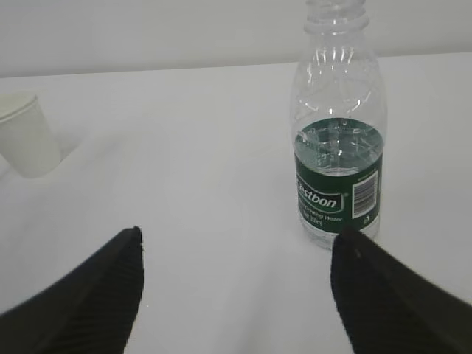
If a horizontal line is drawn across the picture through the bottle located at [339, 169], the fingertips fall below it.
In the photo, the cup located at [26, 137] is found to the left of the gripper.
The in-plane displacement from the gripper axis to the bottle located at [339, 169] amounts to 2.6 in to the right and 0.9 in down.
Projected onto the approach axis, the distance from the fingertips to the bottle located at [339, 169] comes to 4.0 in.
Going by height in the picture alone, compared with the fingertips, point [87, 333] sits lower.
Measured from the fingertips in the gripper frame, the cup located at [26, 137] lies 8.6 in to the left, 2.5 in down and 10.8 in forward.
